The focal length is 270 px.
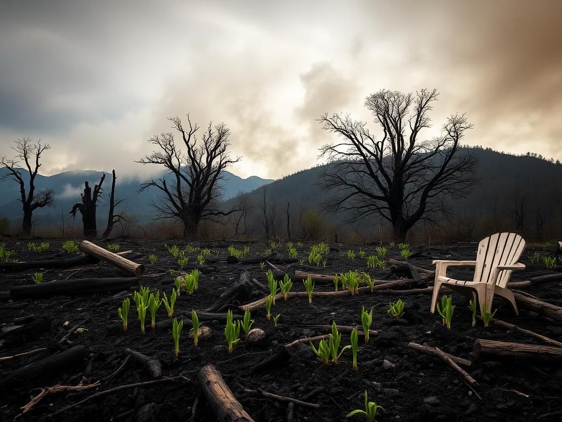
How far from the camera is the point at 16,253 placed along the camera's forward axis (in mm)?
8992

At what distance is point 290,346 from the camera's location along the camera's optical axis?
2625 millimetres

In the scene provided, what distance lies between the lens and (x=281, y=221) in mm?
38062

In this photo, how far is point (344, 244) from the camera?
16.0 m

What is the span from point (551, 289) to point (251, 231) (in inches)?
883

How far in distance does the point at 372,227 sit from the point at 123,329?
6944 cm

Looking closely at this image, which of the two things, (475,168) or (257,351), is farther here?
(475,168)

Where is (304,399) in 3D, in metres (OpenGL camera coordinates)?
(0.17, -1.32, -1.89)

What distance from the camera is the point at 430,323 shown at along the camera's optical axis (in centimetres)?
317

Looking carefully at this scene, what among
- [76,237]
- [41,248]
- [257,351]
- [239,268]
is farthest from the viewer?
[76,237]

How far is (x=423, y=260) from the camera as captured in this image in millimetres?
8047

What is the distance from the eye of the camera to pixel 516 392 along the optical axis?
1896mm

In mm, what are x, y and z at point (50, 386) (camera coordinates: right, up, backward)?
(-1796, -1365, -2094)

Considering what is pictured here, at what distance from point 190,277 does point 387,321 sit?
2.98 meters

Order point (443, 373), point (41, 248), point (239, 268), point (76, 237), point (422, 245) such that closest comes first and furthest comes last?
point (443, 373), point (239, 268), point (41, 248), point (422, 245), point (76, 237)

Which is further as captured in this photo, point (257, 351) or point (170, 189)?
point (170, 189)

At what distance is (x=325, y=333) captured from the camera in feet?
9.62

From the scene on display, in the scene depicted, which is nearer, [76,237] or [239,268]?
[239,268]

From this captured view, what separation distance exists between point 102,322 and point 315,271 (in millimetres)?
4210

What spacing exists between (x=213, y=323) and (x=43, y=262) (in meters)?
5.36

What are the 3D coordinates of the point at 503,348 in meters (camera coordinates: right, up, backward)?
(1.82, -1.12, -2.20)

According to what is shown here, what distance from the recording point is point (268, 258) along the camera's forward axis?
299 inches

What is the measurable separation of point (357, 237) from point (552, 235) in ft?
57.2
